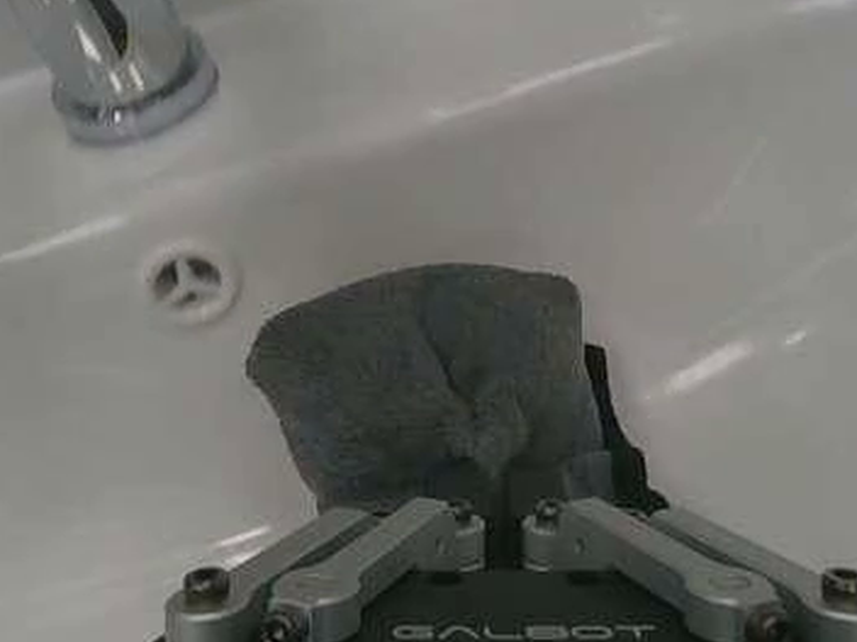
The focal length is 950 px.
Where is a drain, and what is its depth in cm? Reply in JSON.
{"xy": [193, 285], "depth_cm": 25.6}
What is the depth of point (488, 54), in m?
0.274
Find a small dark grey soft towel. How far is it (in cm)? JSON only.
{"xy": [415, 383], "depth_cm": 21.4}
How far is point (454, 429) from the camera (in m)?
0.207
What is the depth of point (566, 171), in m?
0.264
